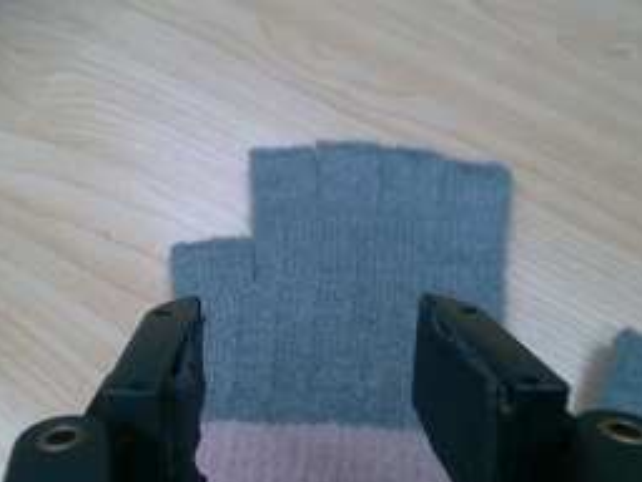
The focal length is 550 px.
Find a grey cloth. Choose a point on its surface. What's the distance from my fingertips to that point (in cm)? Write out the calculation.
Where the fingertips would meet: pixel (308, 332), depth ≈ 11.2 cm
Grey cloth: pixel (382, 219), depth ≈ 19.2 cm
Ahead = object depth - fingertip depth = 19.2 - 11.2 = 8.0 cm
Right of the fingertips ≈ 3.3 cm
Down from the fingertips ≈ -3.5 cm
Distance = √(ahead² + right² + down²) = √(8.0² + 3.3² + (-3.5)²) = 9.3 cm
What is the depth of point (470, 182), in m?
0.19
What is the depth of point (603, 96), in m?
0.21
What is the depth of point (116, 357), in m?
0.18
